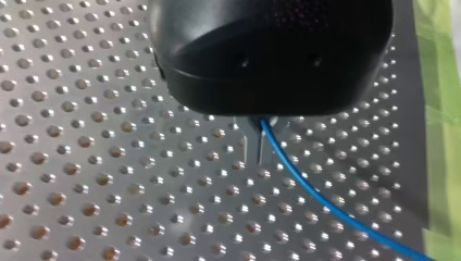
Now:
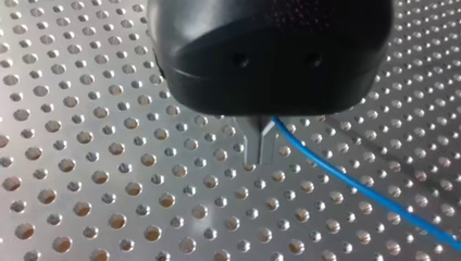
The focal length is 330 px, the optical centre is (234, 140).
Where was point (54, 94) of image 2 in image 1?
out of view
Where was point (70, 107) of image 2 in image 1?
[8, 91]
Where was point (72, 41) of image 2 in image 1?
[10, 25]
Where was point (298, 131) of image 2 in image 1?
hidden
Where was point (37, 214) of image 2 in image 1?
out of view
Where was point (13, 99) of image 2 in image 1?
out of view
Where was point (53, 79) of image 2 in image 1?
out of view
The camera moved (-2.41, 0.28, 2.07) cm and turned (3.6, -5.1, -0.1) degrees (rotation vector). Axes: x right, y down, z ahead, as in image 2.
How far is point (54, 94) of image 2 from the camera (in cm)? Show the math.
In image 1: out of view, so can't triangulate
Estimated depth: about 21.1 cm
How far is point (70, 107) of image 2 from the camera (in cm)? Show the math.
In image 1: (8, 91)
Lens distortion: small
Corrected for the turn = (8, 91) rotated by (-3.6, 5.1, 0.1) degrees = (50, 114)
Disparity in x = 50 - 70 = -20 px
Pixels from centre = 50 - 234 = -184 px
Depth = (focal length * move right - pixels from centre * move ahead) / disparity = (330 * (-2.41) - (-184) * 2.07) / (-20) = (-795.3 - (-380.88)) / (-20) = -414.42 / (-20) = 20.7 cm
